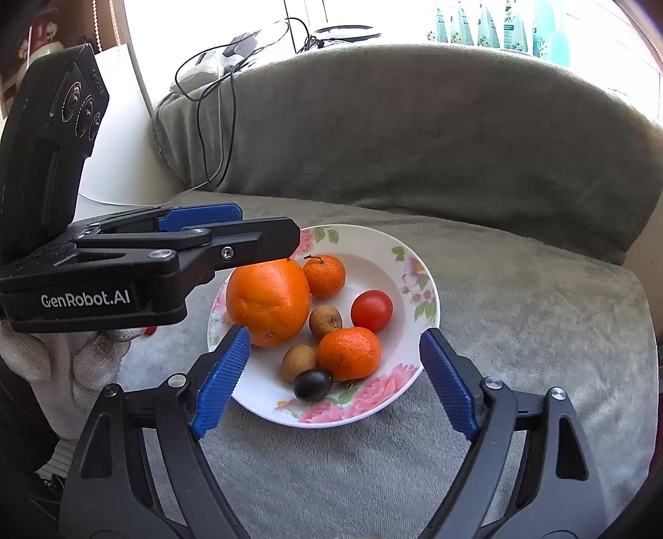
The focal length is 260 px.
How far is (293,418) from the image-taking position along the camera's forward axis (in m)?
0.129

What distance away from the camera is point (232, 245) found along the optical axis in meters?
0.089

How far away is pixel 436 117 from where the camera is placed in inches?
8.25

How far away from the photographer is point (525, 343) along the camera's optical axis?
152 mm

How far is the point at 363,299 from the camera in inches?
7.07

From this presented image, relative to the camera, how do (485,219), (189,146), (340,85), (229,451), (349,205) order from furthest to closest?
(189,146), (349,205), (485,219), (340,85), (229,451)

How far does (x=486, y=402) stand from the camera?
2.39 inches

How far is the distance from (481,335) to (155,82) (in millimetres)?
660

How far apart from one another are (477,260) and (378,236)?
101 mm

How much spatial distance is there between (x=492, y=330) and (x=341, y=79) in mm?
276

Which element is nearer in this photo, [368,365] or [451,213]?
[368,365]

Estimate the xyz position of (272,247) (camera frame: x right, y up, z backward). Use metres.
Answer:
(-0.026, 0.006, -0.108)

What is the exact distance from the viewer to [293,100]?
0.840ft

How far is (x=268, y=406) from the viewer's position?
0.137 m

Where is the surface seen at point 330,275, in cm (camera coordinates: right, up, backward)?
(-0.2, -1.1, -20.1)

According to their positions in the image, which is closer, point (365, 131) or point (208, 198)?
point (365, 131)

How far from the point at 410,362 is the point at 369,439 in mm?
58

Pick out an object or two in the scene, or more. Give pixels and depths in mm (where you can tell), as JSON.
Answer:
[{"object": "floral plate", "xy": [375, 245], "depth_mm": 222}, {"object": "dark grape", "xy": [313, 384], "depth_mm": 135}, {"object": "small red fruit", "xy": [149, 330]}, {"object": "red tomato", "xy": [371, 311], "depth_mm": 173}]
